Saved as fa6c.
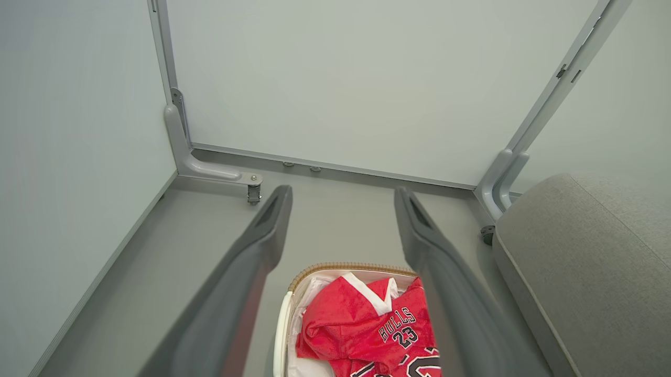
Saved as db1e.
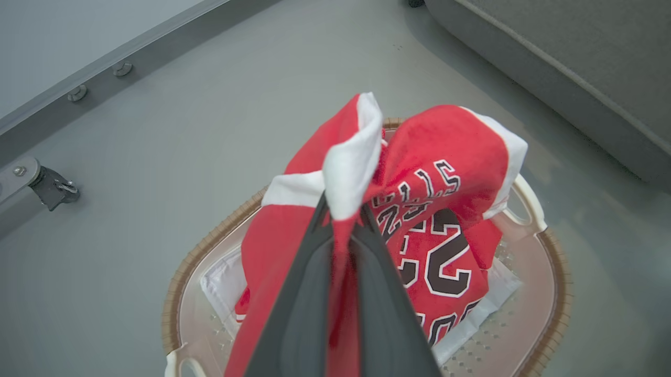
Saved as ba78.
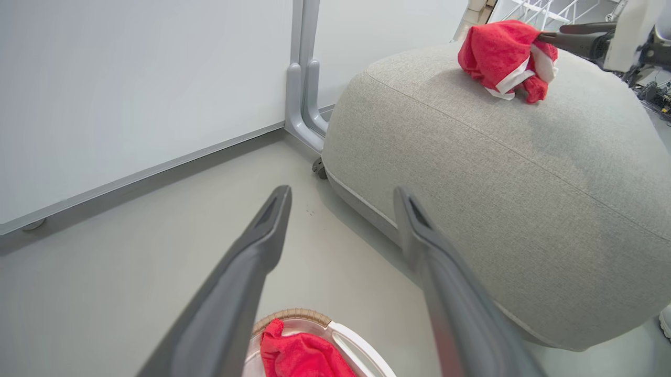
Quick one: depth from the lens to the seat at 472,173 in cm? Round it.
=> 35 cm
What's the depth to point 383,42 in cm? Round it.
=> 85 cm
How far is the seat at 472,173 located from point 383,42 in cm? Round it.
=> 68 cm
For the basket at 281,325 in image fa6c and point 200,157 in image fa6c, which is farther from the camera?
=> Point 200,157 in image fa6c
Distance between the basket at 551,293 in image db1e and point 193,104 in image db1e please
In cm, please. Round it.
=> 54 cm
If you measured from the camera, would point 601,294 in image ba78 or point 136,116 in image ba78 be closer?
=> Point 601,294 in image ba78
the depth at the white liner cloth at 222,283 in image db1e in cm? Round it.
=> 24 cm
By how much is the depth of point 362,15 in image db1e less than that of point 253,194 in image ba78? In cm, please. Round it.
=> 9 cm
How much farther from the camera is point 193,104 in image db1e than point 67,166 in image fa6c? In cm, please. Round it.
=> 11 cm
